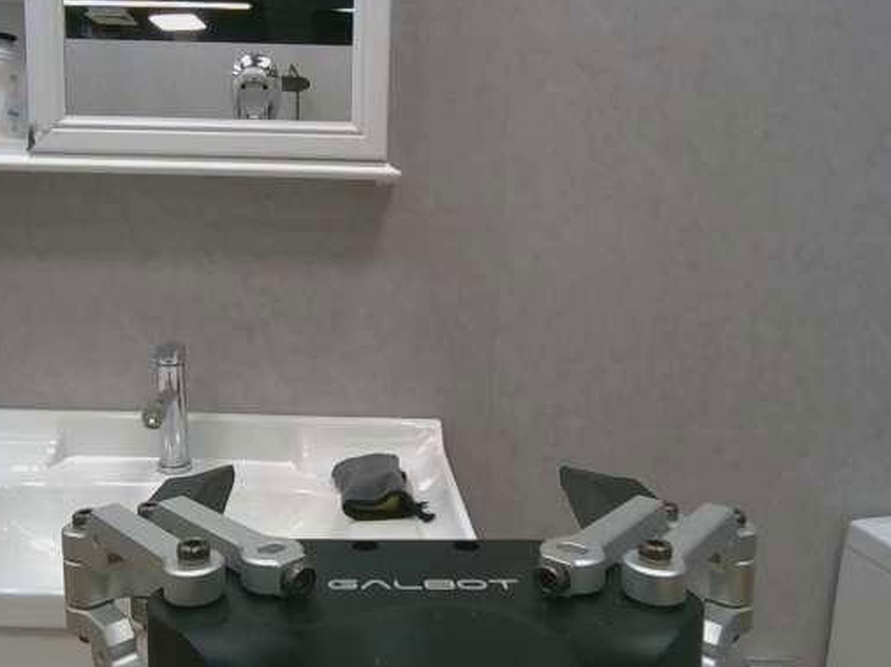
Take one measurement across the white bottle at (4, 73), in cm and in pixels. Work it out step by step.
Real span ≈ 14.1 cm
Opposite edges: (3, 32), (6, 136)
Span in pixels = √((6 - 3)² + (136 - 32)²) = 104 px
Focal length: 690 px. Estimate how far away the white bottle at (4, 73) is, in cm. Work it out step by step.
Distance = focal length · real span / span in pixels = 690 · 14.1 / 104 = 93.5 cm
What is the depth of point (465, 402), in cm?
108.6
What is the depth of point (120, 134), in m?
0.90
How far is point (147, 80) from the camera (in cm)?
91.8
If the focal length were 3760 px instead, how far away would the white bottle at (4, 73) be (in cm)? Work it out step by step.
Distance = focal length · real span / span in pixels = 3760 · 14.1 / 104 = 509.8 cm
